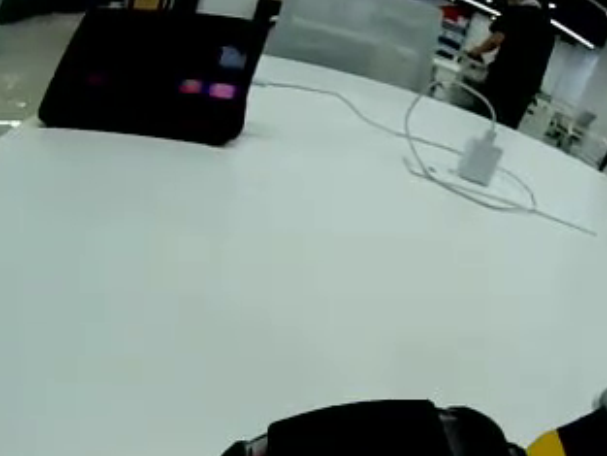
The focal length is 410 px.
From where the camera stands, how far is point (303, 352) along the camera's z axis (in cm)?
20.2

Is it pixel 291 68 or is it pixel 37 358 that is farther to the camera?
pixel 291 68

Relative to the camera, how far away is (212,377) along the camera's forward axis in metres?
0.18

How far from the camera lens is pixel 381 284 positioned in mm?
267

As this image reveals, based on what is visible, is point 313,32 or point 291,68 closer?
point 291,68

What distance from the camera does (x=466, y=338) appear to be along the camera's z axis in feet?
0.78

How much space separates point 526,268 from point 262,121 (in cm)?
35.4

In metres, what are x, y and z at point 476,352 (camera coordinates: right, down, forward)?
(0.105, 0.075, 0.227)

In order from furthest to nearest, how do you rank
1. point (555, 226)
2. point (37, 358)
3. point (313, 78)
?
point (313, 78)
point (555, 226)
point (37, 358)

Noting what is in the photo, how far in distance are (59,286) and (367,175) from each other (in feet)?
1.04

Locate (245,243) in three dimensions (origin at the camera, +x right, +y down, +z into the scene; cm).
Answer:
(-3.9, 1.0, 27.4)

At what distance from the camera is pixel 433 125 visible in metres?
0.75

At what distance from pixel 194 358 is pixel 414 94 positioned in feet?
3.25

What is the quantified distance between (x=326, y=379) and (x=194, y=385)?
0.06m

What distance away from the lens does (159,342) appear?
18.8cm

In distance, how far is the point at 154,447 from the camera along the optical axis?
14.0 centimetres

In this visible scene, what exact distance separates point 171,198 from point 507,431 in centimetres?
27.6

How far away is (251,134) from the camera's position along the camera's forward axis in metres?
0.46

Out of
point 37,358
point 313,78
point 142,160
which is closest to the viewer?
point 37,358

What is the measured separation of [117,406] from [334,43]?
1123 millimetres

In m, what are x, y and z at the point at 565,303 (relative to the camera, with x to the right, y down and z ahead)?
(0.229, 0.061, 0.304)

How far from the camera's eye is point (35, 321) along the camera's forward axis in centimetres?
18.0
